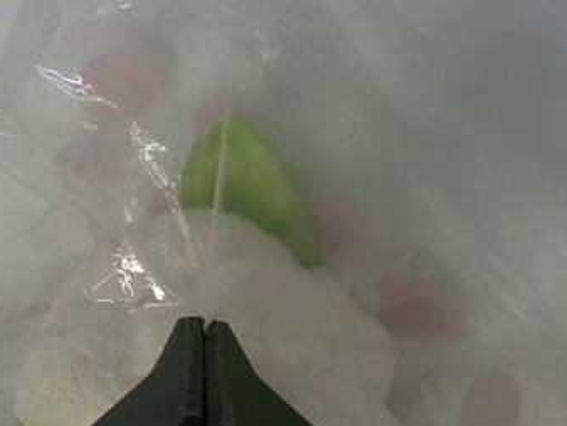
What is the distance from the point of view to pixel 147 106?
22.7cm

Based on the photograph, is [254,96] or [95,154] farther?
[95,154]

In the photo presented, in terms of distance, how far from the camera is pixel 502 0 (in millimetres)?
172

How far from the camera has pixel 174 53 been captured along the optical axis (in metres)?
0.220

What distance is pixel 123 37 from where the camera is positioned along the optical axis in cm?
22.7

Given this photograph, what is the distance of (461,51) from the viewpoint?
0.587 feet

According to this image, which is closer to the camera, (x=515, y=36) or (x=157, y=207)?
(x=515, y=36)

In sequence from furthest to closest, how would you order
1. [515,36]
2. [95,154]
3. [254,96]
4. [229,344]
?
[95,154], [254,96], [515,36], [229,344]

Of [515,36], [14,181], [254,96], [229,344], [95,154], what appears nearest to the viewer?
[229,344]

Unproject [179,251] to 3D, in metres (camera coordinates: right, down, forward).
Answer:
(-0.034, 0.013, 0.214)

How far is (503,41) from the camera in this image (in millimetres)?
174

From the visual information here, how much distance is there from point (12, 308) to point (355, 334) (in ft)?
0.547

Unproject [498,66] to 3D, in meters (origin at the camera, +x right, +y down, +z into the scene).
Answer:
(0.054, -0.037, 0.176)

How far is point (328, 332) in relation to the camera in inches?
8.13

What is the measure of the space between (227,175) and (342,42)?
55 mm

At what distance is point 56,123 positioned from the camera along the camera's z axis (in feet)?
0.820

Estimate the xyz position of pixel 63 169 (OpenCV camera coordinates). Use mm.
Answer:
(-87, -17, 254)

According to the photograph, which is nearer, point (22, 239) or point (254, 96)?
point (254, 96)

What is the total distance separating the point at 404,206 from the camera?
0.643ft

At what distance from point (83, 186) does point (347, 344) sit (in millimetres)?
119

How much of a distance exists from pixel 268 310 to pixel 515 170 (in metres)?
0.082

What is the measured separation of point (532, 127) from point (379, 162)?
0.042 m
